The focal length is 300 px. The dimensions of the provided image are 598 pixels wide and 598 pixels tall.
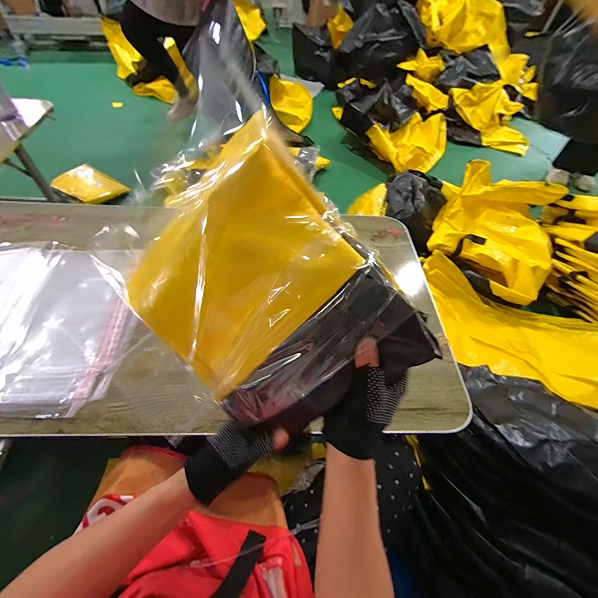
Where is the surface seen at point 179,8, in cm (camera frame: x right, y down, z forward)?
(-54.9, -132.9, 136.9)

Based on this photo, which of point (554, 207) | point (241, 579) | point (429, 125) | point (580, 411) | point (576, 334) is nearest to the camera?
point (241, 579)

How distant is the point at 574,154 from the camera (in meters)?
1.95

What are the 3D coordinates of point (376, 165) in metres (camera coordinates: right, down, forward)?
(0.534, -0.922, 2.066)

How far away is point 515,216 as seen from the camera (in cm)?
136.5

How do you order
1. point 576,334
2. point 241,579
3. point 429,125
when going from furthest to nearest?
point 429,125, point 576,334, point 241,579

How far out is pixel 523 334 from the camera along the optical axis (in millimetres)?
1089

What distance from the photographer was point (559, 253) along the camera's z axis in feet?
4.33

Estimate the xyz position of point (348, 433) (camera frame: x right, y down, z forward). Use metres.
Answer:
(0.046, 0.126, 0.280)

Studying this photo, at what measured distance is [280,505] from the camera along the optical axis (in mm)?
520

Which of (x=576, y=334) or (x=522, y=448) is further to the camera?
(x=576, y=334)

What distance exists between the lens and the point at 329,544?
0.30 meters

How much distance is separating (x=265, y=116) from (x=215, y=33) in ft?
1.34

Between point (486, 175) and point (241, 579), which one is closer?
point (241, 579)

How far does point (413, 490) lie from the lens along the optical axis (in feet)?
1.61

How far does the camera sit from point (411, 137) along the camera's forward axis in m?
2.09

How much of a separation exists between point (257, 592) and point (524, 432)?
59.2 centimetres

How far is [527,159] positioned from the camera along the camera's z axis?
7.245 feet

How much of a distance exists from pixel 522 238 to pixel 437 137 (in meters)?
1.19

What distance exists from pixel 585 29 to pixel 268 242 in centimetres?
191.1

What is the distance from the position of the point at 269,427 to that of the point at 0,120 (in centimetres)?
146.6

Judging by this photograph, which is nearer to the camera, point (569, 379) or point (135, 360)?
point (135, 360)

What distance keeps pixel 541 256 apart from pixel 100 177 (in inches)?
88.67
